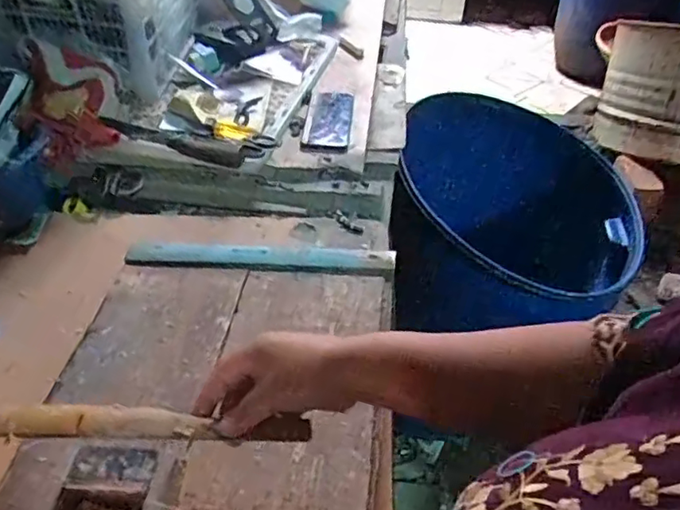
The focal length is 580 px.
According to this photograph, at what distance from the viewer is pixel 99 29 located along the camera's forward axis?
918 mm

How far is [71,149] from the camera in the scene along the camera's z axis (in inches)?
34.48

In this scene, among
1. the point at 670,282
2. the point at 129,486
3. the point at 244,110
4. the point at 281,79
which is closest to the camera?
the point at 129,486

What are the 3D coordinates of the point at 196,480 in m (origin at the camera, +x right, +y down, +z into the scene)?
(-0.120, 0.190, 0.495)

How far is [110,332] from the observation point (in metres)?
0.620

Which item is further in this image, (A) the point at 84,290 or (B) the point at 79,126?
(B) the point at 79,126

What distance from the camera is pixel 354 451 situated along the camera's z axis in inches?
19.78

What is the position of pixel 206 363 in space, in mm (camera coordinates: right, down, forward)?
(-132, 107, 581)

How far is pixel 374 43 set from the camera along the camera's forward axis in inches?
49.64

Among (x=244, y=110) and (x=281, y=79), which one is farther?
(x=281, y=79)

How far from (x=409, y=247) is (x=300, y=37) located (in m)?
0.534

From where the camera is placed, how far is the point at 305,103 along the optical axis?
1.003 metres

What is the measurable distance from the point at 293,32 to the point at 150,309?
727 millimetres

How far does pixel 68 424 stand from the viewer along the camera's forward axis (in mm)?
412

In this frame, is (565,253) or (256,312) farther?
(565,253)

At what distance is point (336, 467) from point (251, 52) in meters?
0.859

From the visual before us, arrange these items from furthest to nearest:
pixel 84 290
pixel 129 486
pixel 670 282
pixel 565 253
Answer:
pixel 670 282
pixel 565 253
pixel 84 290
pixel 129 486

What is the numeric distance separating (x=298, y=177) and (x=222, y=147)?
0.120 m

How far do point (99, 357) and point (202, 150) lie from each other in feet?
1.241

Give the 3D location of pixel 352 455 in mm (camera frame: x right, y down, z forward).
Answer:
(12, 173, 500)

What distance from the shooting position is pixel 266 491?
480 mm

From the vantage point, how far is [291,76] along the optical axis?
1.090 metres

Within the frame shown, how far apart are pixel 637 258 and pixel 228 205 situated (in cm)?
74.2
